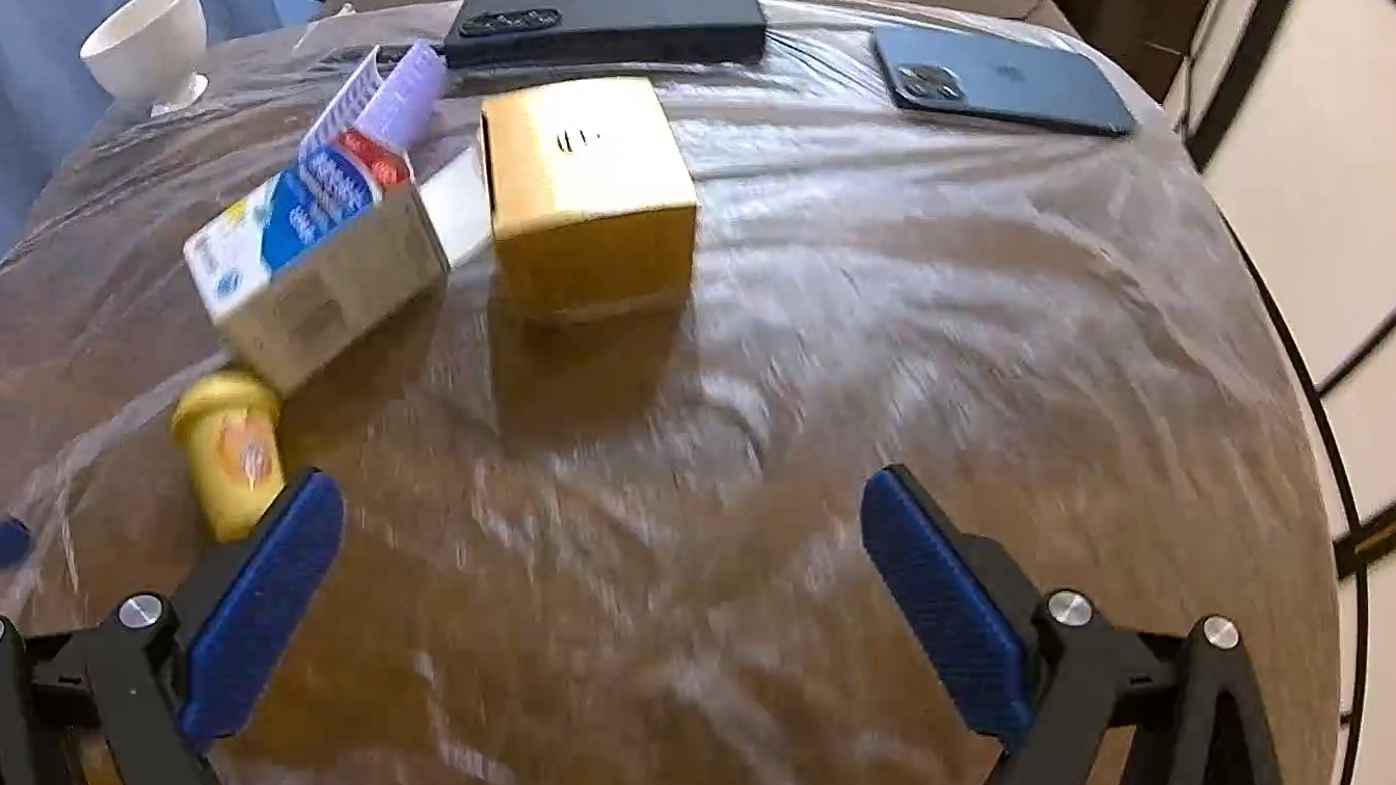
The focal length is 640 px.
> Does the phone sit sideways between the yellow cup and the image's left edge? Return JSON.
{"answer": "no"}
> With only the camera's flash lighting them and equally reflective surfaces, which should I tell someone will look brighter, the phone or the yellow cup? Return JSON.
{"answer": "the yellow cup"}
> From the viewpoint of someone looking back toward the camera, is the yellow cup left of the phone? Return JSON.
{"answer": "no"}
